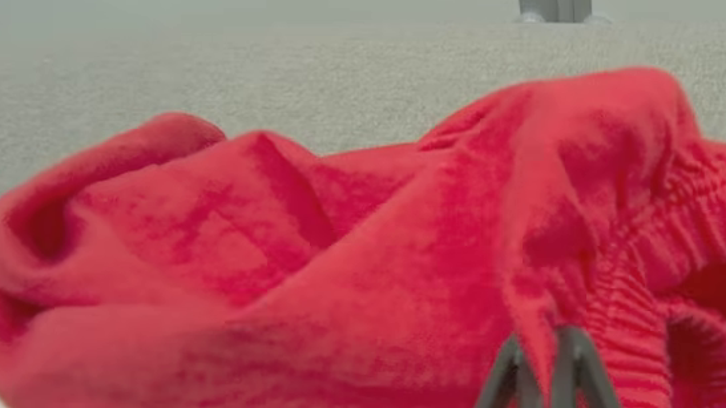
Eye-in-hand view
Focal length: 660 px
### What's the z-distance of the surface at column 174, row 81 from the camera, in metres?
0.396

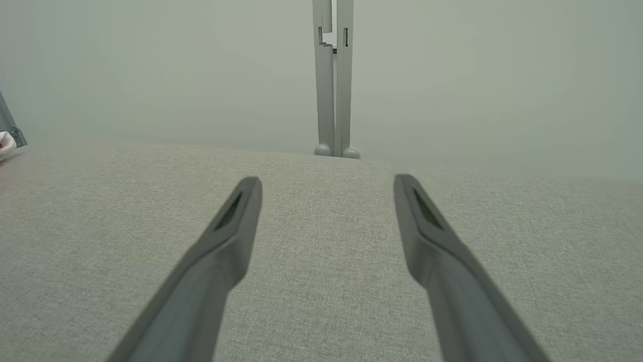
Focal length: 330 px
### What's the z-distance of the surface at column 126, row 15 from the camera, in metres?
0.726

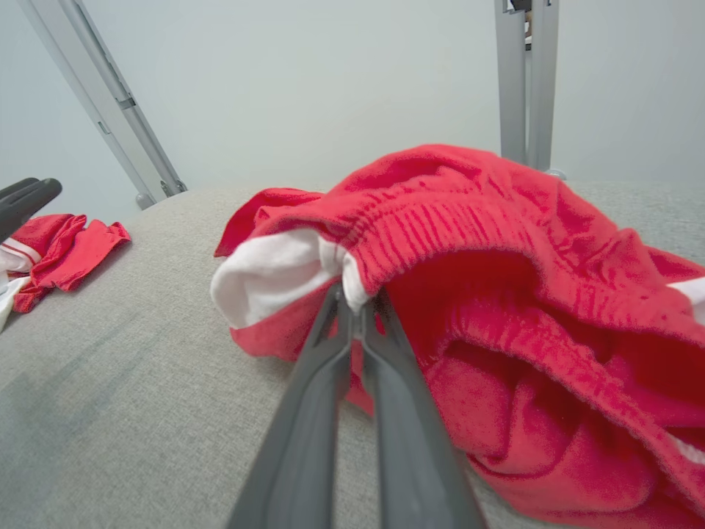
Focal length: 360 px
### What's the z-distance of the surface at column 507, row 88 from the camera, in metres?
0.539

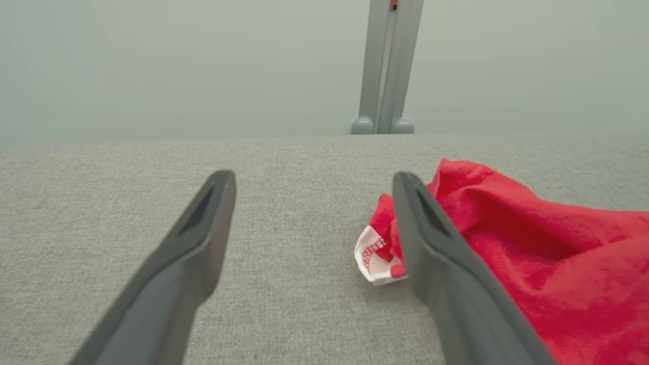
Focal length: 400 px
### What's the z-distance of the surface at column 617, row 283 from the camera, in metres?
0.176

